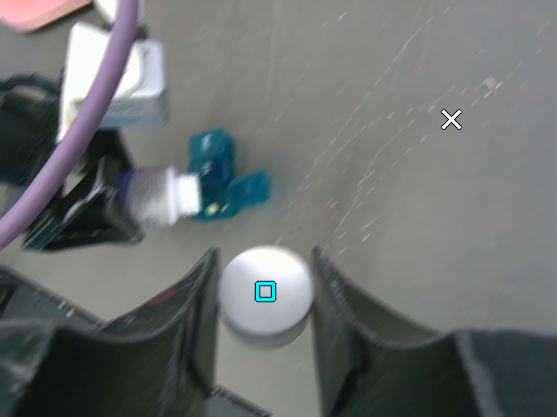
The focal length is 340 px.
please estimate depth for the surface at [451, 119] around 0.283 m
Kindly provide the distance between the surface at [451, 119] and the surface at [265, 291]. around 0.238 m
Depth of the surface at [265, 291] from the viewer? around 0.133 m
